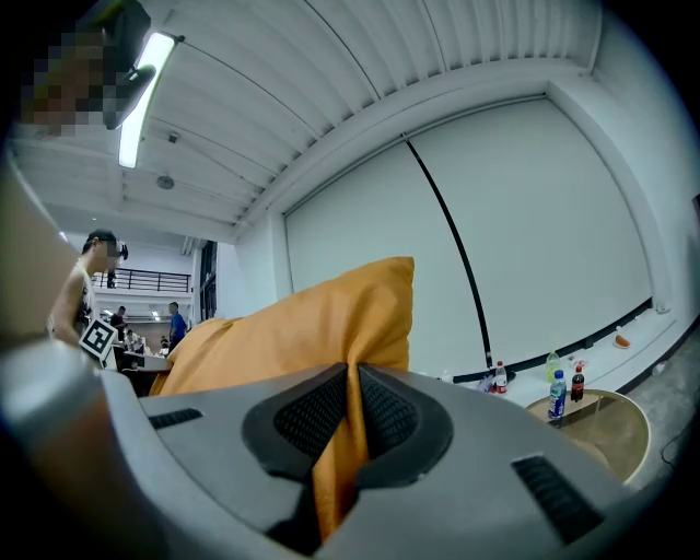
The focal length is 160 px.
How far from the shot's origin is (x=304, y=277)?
1800 millimetres

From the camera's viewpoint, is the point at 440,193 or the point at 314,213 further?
the point at 314,213

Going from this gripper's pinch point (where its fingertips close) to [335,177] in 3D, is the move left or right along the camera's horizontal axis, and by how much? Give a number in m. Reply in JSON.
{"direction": "left", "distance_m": 0.181}

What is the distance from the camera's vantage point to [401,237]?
125.3 cm

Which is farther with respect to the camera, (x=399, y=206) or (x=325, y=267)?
(x=325, y=267)

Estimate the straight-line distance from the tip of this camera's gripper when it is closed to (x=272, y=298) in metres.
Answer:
1.869

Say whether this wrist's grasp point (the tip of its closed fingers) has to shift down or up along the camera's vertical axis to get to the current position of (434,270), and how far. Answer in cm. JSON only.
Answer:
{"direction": "up", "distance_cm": 14.0}

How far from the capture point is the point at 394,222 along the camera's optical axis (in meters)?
1.290

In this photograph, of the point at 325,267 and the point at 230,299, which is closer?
the point at 325,267

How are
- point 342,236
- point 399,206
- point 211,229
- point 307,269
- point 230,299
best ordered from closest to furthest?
point 399,206 < point 342,236 < point 307,269 < point 211,229 < point 230,299

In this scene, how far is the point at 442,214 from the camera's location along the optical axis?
1093 mm

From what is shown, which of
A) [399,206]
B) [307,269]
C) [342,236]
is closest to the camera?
[399,206]

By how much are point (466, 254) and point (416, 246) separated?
1.204 ft

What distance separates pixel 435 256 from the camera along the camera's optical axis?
111.1 cm

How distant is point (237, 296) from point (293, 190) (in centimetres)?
179.5

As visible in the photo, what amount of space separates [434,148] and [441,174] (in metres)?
0.305

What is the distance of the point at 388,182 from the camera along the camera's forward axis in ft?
4.367

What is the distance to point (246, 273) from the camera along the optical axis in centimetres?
215.6

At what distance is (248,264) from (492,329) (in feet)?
9.174

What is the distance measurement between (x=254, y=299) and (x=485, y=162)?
2.810m

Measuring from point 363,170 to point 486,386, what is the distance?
2059 mm

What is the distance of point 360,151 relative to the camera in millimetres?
1421

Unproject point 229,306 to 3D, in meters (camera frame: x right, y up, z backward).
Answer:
(-2.153, -0.420, -2.483)

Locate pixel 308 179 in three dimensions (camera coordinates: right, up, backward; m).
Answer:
(-0.496, 1.183, -1.684)

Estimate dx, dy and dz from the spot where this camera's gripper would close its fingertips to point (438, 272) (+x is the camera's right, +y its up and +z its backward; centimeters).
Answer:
(61.9, 12.4, -99.1)

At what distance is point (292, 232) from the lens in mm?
1981

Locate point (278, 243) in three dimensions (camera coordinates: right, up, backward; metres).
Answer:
(-0.922, 0.493, -1.929)
